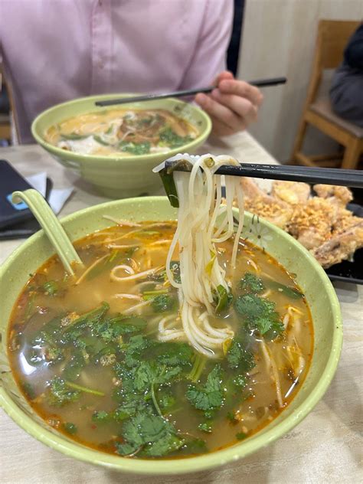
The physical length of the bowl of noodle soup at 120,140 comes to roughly 18.3cm.
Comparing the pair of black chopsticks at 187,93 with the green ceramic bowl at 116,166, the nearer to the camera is the green ceramic bowl.
